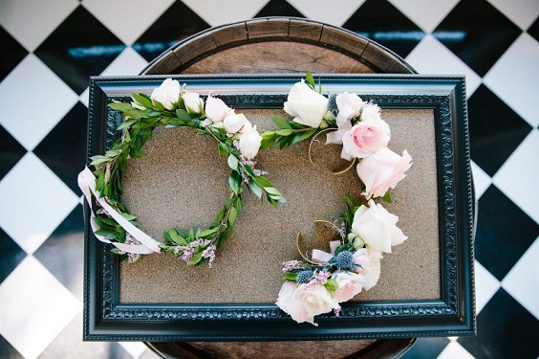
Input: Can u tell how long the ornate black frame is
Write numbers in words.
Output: Two feet.
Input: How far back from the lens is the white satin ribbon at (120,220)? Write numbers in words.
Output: Four feet.
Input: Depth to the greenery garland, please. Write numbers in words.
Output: Four feet.
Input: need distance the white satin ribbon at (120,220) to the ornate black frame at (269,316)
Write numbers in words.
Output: One foot.
